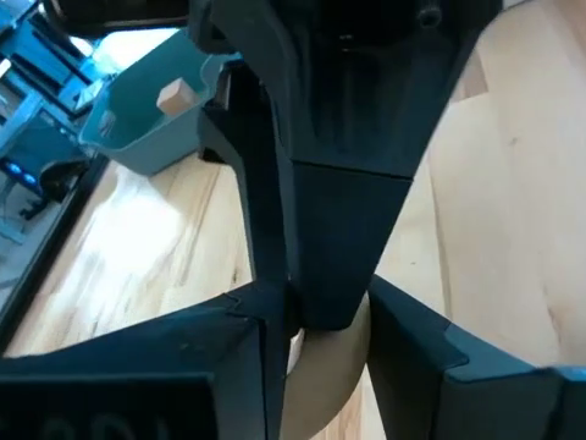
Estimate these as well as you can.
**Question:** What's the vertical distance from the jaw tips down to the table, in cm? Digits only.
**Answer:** 10.9

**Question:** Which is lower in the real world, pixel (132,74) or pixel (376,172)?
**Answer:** pixel (132,74)

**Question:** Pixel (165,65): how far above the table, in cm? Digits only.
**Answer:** 5.6

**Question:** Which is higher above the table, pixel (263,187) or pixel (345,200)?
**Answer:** pixel (345,200)

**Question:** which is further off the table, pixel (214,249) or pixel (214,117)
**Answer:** pixel (214,117)

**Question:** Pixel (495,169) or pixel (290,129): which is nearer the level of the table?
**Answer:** pixel (495,169)

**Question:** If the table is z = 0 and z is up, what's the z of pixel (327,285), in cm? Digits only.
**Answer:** 13.0

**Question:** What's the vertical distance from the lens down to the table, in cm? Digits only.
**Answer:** 19.7

